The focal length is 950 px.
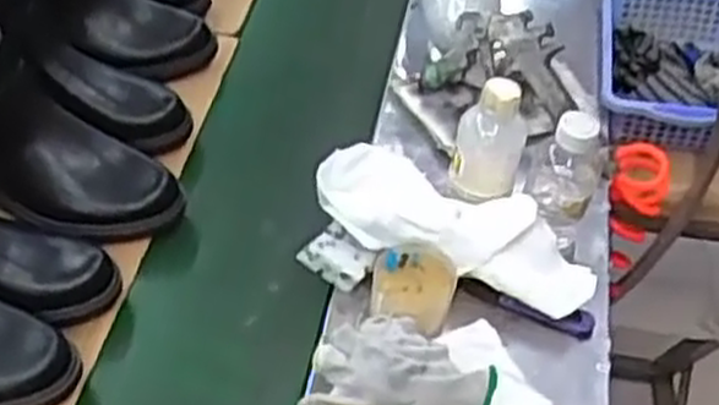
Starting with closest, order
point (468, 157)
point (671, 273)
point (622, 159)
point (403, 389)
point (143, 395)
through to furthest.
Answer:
point (403, 389) → point (143, 395) → point (468, 157) → point (622, 159) → point (671, 273)

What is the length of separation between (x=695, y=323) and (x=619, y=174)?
58.2cm

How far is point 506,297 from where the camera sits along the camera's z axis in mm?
790

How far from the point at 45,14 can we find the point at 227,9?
1.109 feet

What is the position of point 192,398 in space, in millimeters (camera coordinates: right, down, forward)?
(-135, 159, 764)

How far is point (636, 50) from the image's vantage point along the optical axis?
107.9 centimetres

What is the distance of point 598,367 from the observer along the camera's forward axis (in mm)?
775

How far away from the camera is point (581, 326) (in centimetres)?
78.9

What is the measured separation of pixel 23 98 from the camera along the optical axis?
81.9cm

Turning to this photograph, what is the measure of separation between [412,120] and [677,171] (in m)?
0.29

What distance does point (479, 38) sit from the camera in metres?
0.92

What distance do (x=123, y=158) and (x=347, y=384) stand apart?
1.076 ft

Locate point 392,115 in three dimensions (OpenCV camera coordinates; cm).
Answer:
(3.4, -8.9, 96.8)

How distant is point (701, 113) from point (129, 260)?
0.58 meters

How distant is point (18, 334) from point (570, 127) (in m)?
0.47

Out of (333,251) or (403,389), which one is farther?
(333,251)

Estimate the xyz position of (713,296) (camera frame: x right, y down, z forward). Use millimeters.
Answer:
(531, 142, 1436)

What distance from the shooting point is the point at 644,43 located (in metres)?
1.07

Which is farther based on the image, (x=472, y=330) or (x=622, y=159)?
(x=622, y=159)

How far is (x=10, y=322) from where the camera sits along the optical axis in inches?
28.98

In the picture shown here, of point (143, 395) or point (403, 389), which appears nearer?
point (403, 389)

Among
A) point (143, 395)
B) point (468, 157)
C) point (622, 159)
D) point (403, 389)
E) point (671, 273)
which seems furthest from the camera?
point (671, 273)

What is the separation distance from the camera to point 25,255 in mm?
779
